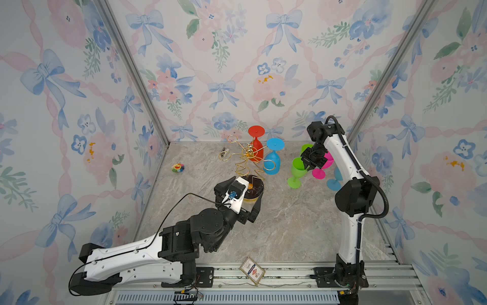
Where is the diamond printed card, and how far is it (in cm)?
(249, 267), 76.5 cm
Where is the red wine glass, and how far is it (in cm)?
(255, 131), 86.0 cm
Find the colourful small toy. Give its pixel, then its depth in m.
(177, 168), 1.089 m
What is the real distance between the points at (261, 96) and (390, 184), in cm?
77.3
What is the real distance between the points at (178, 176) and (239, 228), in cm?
45.7
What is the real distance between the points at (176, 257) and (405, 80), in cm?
109.9
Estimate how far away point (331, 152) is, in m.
0.662
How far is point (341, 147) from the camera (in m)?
0.626
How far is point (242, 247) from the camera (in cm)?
83.2
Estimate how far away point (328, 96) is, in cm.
102.0
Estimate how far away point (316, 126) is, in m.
0.763
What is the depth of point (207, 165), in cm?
112.1
